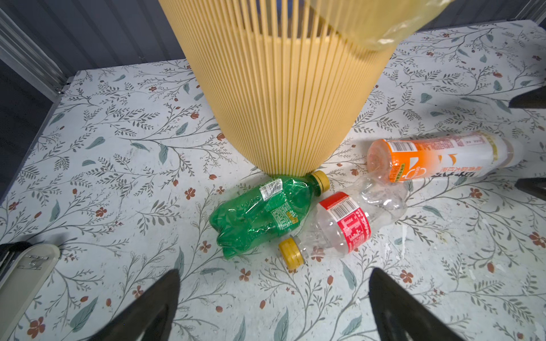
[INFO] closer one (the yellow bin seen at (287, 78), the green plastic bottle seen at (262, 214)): the yellow bin
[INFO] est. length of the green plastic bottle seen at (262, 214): 15.3 cm
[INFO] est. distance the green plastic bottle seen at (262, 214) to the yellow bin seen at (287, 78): 14.9 cm
